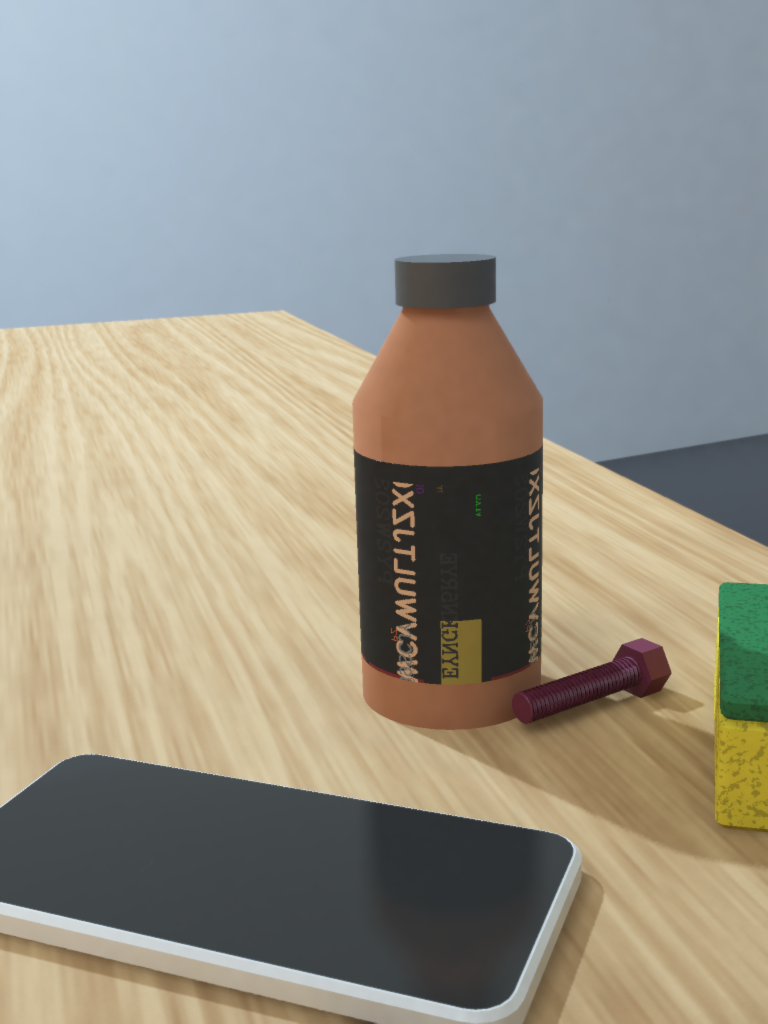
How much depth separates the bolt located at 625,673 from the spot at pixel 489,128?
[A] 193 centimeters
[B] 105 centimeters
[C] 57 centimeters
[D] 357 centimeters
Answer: [D] 357 centimeters
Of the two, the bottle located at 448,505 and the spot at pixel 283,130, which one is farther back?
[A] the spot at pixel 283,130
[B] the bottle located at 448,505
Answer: [A] the spot at pixel 283,130
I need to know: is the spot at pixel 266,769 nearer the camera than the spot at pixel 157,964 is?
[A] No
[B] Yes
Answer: [A] No
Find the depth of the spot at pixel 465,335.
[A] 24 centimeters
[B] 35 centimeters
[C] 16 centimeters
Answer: [B] 35 centimeters
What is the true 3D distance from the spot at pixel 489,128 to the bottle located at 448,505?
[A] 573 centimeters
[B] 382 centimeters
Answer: [B] 382 centimeters
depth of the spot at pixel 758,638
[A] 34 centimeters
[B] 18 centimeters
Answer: [A] 34 centimeters
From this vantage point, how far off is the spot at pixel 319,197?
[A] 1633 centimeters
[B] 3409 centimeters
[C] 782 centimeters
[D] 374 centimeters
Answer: [D] 374 centimeters
